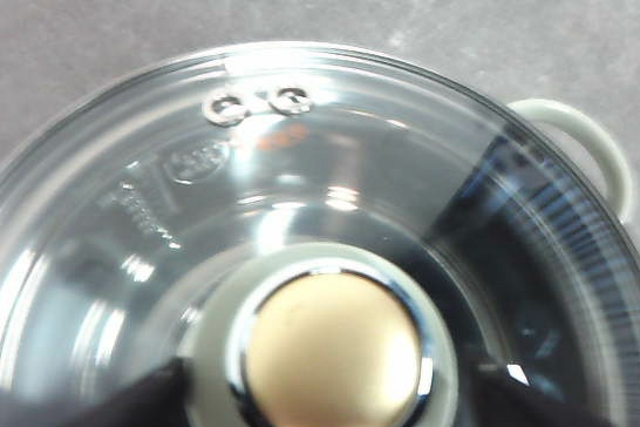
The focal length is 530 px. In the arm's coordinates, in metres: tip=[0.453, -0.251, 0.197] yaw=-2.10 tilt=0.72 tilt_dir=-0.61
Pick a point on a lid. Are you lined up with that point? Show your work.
Lid: pixel (135, 239)
Where the gripper would land if it went straight down: (327, 371)
Error right in the picture ≈ -0.069 m
Error up in the picture ≈ 0.059 m
Picture right, in the arm's axes = (cos(yaw), sin(yaw)) = (cos(-2.10), sin(-2.10)) = (-0.505, -0.863)
Picture up, in the arm's axes = (-sin(yaw), cos(yaw)) = (0.863, -0.505)
Move = error right × picture right + error up × picture up = -0.069 × (-0.505, -0.863) + 0.059 × (0.863, -0.505) = (0.086, 0.030) m
Target = tip + move = (0.453, -0.251) + (0.086, 0.030) = (0.539, -0.221) m
Distance to move = √(0.086² + 0.030²) = 0.091 m
Lined up (within 0.02 m)? 0.091 ≥ 0.02, so no
